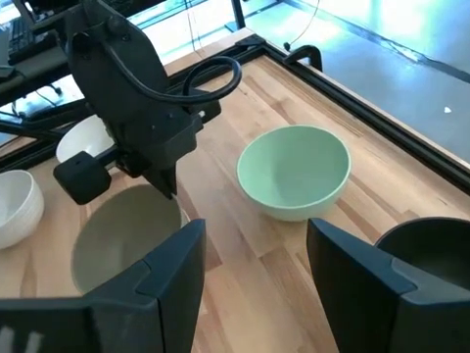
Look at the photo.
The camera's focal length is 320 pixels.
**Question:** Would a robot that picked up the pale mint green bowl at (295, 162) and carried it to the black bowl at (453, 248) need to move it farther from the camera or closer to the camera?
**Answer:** closer

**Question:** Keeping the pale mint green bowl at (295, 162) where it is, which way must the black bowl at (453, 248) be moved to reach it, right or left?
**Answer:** left

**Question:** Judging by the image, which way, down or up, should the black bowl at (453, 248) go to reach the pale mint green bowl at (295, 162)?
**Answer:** up

